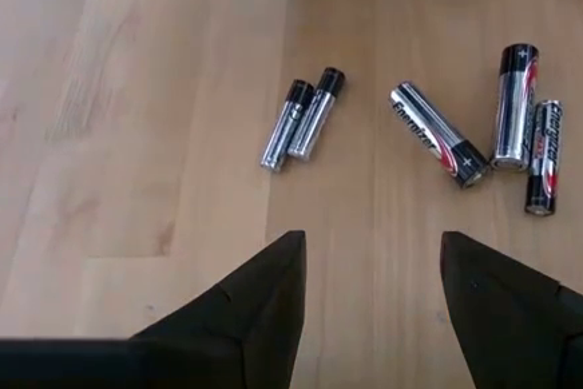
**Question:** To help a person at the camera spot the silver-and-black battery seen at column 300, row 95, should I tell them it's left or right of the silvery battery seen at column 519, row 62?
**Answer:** left

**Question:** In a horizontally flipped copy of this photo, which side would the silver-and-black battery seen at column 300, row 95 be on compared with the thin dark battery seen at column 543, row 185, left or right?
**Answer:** right

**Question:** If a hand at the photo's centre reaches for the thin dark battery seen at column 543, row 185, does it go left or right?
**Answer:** right

